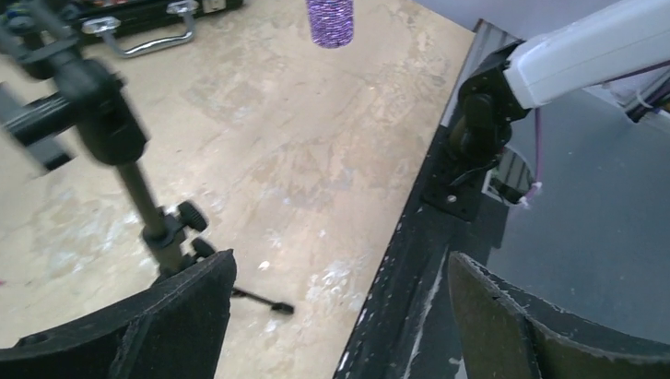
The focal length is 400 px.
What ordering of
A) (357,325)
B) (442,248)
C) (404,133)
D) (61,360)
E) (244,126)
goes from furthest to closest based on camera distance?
(404,133) → (244,126) → (442,248) → (357,325) → (61,360)

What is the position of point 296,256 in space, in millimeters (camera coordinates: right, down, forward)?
(-40, 70, 417)

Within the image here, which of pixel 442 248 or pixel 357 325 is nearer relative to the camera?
pixel 357 325

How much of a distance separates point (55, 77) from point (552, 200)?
541 mm

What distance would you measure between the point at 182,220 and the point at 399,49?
469mm

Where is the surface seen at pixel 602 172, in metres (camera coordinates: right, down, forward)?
(0.397, -0.025, 0.558)

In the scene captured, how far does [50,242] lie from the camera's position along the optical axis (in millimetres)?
379

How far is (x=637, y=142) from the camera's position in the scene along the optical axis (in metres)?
0.607

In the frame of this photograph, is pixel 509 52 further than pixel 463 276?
Yes

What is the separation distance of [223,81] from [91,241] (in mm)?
237

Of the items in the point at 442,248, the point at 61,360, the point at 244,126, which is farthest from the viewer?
the point at 244,126

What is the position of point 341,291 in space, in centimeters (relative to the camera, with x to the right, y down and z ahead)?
(0.7, 10.5, 40.8)

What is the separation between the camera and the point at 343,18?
0.316 m

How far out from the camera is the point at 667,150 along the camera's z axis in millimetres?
612

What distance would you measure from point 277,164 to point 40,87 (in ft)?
0.882

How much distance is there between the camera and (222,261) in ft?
0.441

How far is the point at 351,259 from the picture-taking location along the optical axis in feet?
1.402

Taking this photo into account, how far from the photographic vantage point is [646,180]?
56.8cm

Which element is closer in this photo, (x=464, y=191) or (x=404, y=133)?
(x=464, y=191)

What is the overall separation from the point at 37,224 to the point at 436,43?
0.571m

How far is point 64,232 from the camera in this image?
38.5 centimetres

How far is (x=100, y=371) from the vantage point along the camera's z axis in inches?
2.86

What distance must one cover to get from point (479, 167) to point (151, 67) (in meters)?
0.422
